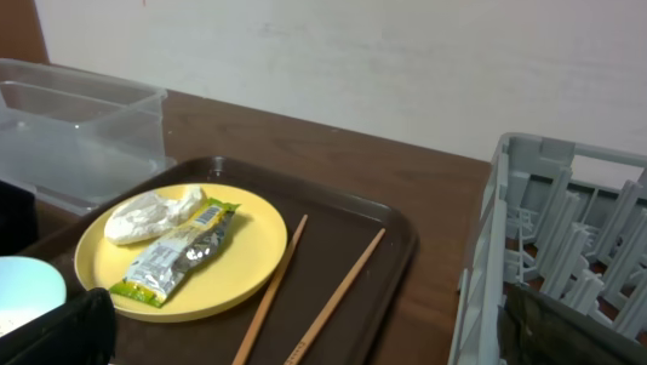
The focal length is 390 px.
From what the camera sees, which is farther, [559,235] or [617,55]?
[617,55]

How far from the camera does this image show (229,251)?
0.36 m

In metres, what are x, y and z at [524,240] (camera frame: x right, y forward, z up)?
(0.197, 0.399, -0.057)

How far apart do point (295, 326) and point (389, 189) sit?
244 mm

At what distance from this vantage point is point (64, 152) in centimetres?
37.3

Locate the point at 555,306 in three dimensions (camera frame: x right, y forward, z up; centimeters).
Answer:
(4.7, 8.2, -2.5)

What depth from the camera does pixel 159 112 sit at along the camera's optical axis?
442 mm

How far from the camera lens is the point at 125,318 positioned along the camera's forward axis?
0.29 meters

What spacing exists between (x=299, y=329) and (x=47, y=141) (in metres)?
0.31

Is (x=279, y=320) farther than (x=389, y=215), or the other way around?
(x=389, y=215)

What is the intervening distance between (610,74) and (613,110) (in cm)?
4.5

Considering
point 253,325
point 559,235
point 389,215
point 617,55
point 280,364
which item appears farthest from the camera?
point 617,55

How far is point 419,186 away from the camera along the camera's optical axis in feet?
1.66

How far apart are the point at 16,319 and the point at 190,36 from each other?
57.1 cm

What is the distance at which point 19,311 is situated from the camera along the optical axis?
0.28m

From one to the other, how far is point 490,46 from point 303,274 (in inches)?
15.21

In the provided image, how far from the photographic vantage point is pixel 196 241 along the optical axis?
339 mm

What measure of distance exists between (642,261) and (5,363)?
1.417ft

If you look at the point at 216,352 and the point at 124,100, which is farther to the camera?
the point at 124,100

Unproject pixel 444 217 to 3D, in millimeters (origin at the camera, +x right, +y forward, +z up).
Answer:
(135, 451, -39)

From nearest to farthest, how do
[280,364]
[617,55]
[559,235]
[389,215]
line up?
[280,364], [559,235], [389,215], [617,55]

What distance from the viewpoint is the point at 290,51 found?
2.095 feet

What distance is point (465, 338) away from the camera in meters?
0.22
